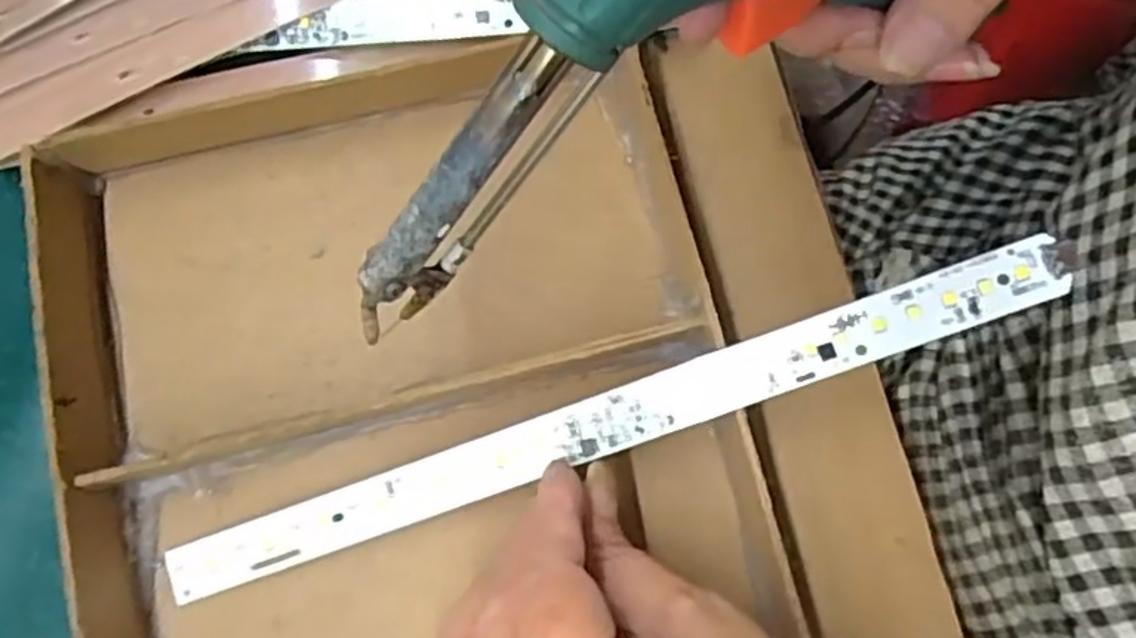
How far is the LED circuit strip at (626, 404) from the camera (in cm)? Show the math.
Edges: (170, 581), (1072, 256)
Real size ≈ 28.9 cm
Apparent size = sqrt((1072 - 170)^2 + (581 - 256)^2) = 959 px
Focal length ≈ 870 px
Depth = focal length * real size / apparent size = 870 * 28.9 / 959 = 26.2 cm
